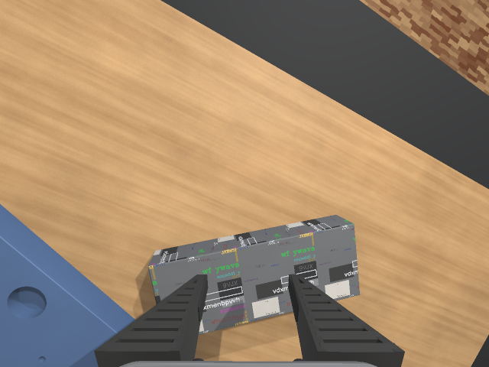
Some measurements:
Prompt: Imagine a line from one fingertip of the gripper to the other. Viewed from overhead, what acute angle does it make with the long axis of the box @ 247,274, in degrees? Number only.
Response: 8

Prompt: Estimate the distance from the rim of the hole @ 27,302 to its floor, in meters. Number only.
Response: 0.011

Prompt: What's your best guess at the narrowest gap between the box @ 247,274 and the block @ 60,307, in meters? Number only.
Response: 0.021

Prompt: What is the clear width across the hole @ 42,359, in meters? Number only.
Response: 0.005

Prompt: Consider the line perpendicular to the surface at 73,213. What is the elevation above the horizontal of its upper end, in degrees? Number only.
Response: 90

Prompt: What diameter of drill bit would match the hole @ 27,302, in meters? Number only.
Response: 0.025

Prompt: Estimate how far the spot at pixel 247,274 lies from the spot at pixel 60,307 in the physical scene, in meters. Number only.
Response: 0.139

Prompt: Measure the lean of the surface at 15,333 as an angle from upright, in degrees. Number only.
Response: 90

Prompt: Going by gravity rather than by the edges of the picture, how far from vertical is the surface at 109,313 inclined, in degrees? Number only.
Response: 0

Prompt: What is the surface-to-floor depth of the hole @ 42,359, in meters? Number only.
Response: 0.003

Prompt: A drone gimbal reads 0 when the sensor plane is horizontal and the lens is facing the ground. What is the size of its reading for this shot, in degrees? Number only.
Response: 12

